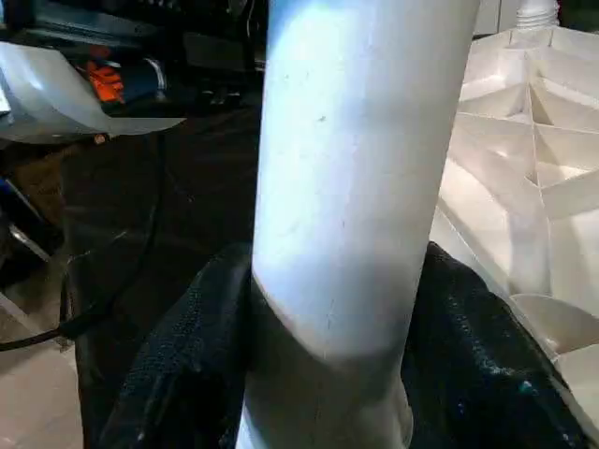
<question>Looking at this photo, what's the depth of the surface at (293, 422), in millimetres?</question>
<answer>82 mm</answer>
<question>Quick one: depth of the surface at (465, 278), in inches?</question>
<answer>3.2 in</answer>
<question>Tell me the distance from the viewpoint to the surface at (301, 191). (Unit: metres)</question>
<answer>0.071 m</answer>
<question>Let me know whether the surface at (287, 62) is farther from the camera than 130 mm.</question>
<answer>no</answer>
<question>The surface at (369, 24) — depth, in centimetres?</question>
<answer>6.3 cm</answer>
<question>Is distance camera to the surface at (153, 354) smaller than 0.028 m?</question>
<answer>no</answer>
